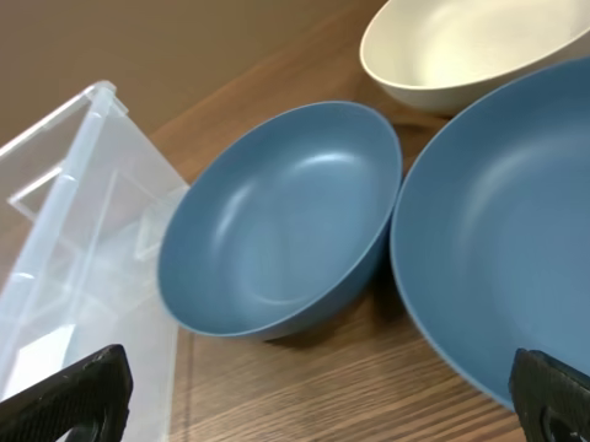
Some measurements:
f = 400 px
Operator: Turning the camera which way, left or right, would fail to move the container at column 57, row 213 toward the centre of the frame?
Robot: right
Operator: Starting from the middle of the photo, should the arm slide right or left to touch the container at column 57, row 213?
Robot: left
